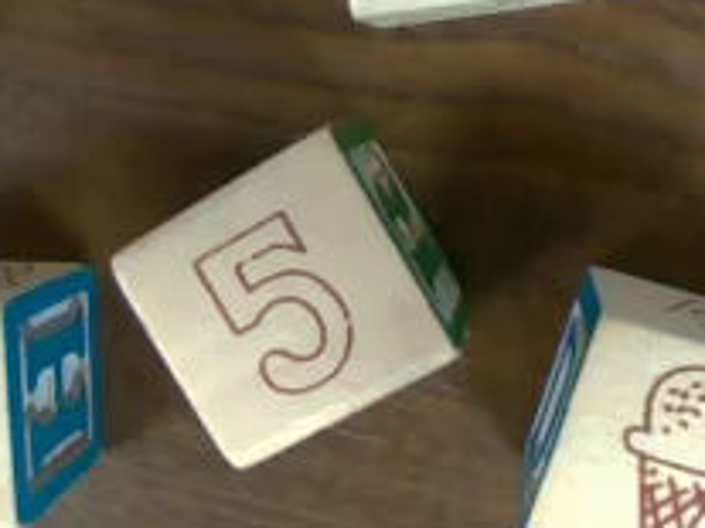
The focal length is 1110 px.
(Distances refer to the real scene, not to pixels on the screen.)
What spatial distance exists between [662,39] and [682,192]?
0.065 ft

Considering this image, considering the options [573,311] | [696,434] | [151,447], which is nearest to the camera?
[696,434]

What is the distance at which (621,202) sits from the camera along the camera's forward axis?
0.15m

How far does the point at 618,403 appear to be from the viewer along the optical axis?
0.12 m

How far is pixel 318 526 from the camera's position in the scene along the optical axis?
0.530 feet

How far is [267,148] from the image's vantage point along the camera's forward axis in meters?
0.15

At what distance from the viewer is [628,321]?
0.12 meters

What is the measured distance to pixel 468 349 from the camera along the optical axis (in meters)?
0.15

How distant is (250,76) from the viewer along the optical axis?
0.15 meters

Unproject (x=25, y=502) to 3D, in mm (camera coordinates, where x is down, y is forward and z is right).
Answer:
(30, 137, -42)

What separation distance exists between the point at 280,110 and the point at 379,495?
0.186ft

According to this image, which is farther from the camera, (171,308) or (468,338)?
(468,338)

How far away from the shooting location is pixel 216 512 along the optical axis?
164mm

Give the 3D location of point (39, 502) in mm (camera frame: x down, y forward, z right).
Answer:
(31, 141, -41)

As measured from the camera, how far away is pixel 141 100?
15.4 cm

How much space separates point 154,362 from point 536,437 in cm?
5.6

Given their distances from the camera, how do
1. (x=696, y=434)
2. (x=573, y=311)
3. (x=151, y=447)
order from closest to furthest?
(x=696, y=434) < (x=573, y=311) < (x=151, y=447)

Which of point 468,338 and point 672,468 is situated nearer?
point 672,468

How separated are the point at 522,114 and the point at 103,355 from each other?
69mm

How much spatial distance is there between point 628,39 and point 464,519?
0.07 metres

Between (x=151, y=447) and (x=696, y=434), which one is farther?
(x=151, y=447)

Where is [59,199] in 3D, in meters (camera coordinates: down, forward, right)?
(-0.009, 0.158, -0.042)

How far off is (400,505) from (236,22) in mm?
72
